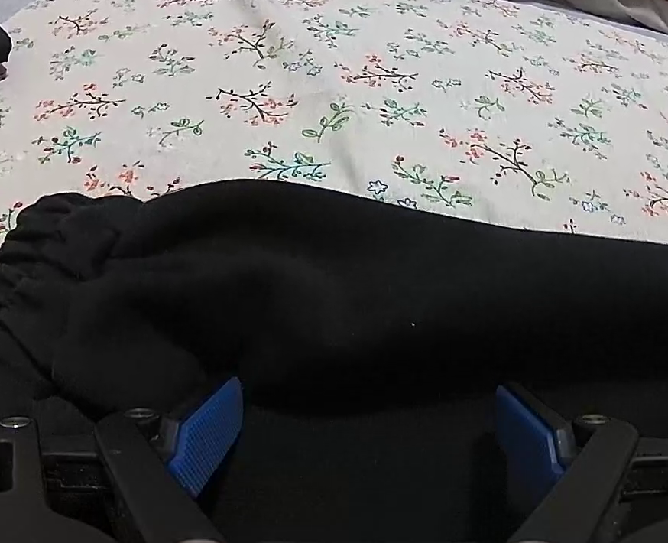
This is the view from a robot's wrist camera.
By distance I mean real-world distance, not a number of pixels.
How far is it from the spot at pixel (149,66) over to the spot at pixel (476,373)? 32.3 cm
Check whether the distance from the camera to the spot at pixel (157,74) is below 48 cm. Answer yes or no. yes
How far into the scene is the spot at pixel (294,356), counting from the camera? 15.9 cm
